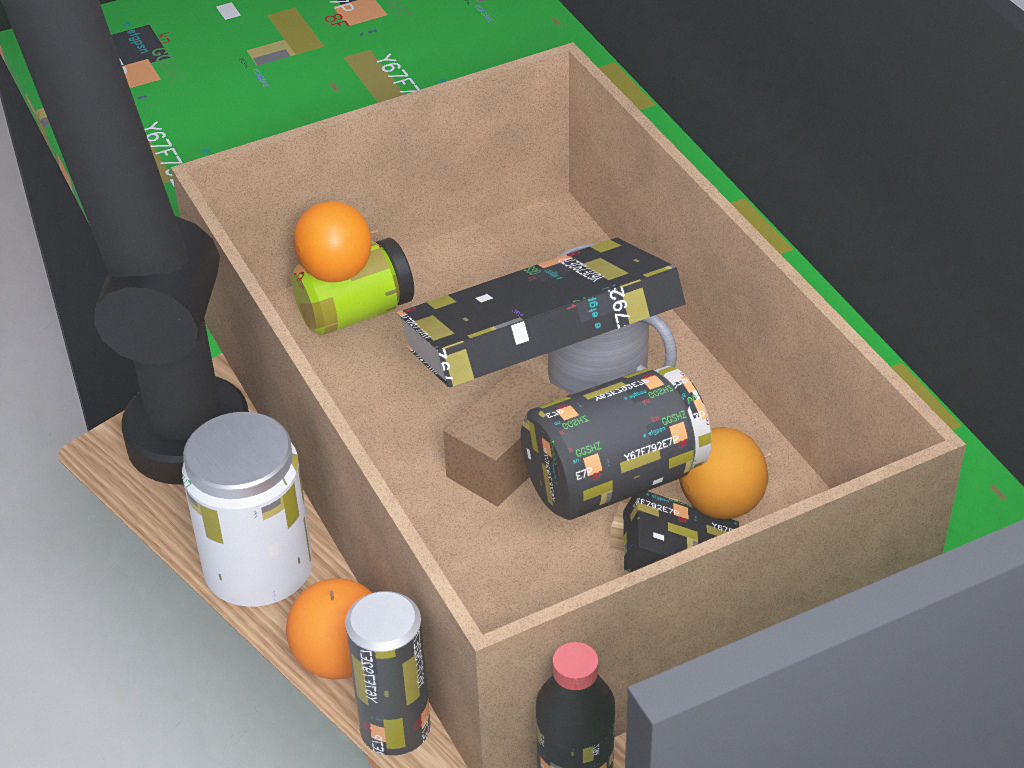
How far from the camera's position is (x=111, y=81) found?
51.90 inches

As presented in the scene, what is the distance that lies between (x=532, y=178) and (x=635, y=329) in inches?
11.53

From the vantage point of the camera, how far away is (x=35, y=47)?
1.283 m

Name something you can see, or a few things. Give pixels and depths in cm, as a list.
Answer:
- book [539, 310]: 141.3 cm
- box [495, 436]: 150.7 cm

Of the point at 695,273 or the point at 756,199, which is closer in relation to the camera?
the point at 695,273

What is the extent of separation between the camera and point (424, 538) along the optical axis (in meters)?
1.506

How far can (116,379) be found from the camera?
247.5 cm

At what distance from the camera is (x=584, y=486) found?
1337 mm

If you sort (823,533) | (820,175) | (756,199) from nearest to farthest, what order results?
(823,533) < (820,175) < (756,199)

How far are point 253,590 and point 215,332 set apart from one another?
1.052 ft

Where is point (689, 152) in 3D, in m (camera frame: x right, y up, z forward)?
(0.182, 0.238, 1.882)

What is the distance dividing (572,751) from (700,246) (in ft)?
1.735

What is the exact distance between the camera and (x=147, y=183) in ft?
4.530

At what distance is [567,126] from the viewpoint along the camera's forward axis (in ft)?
5.826

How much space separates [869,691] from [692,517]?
0.677 m

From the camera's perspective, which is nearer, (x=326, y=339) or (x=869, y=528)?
(x=869, y=528)

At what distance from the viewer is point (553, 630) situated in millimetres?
1239

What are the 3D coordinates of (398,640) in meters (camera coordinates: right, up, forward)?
(-0.078, -0.177, 1.266)
